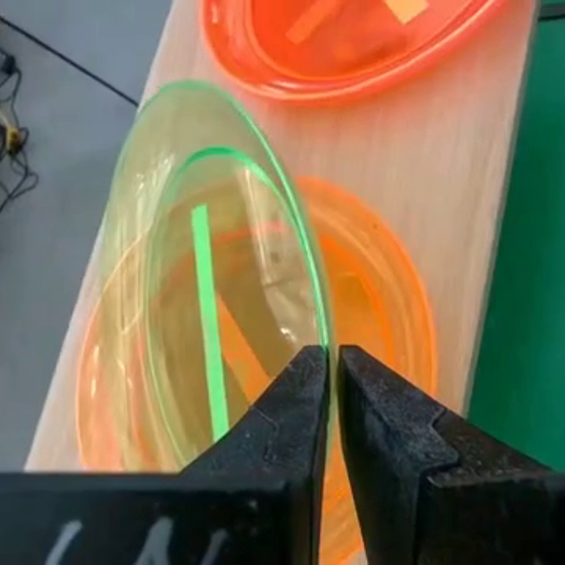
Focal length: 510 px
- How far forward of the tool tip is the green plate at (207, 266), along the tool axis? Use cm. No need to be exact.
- To be level with the green plate at (207, 266), the gripper must still advance 7 centimeters.
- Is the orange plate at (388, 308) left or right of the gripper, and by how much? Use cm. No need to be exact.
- Measured sideways from the fingers, the position of the orange plate at (388, 308) is 2 centimeters to the right.
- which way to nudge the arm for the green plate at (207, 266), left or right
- With respect to the fingers, the green plate at (207, 266) is located on the left.
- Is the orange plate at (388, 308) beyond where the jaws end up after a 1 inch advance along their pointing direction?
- yes
